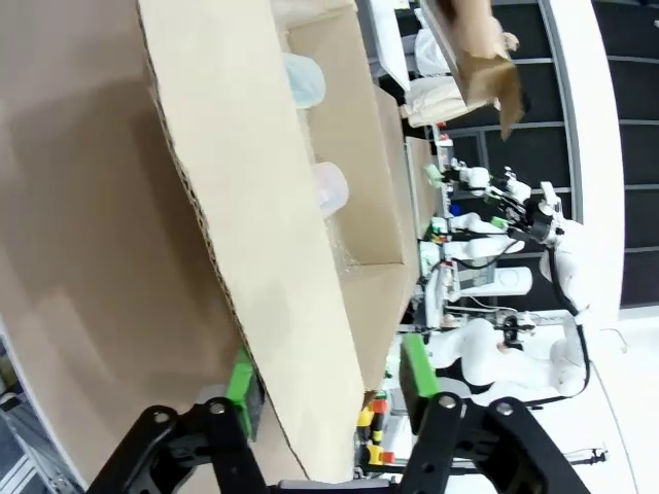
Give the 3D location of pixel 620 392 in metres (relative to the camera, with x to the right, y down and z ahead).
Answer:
(3.141, 1.510, 2.935)

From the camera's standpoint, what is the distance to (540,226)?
2.734 feet

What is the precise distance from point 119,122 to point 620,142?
17.434 feet

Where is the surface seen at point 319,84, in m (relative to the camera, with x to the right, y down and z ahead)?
(-0.010, -0.191, 0.396)

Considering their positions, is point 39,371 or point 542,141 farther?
point 542,141

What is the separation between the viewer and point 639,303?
4.065 m

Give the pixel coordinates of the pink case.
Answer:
(326, 187)

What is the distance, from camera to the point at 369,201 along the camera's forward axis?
492mm

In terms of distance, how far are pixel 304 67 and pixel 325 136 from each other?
0.110 meters

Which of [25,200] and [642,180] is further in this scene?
[642,180]

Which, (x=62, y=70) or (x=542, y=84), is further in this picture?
(x=542, y=84)

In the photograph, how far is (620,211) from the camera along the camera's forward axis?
150.15 inches

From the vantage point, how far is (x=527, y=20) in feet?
11.958

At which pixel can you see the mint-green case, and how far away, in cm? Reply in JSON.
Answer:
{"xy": [304, 79], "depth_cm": 37.3}

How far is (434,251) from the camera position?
2.403m

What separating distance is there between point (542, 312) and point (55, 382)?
5.857 meters

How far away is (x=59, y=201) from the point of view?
16.4 centimetres

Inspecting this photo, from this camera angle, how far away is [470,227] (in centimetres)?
299.0

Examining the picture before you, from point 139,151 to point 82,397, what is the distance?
0.521 ft
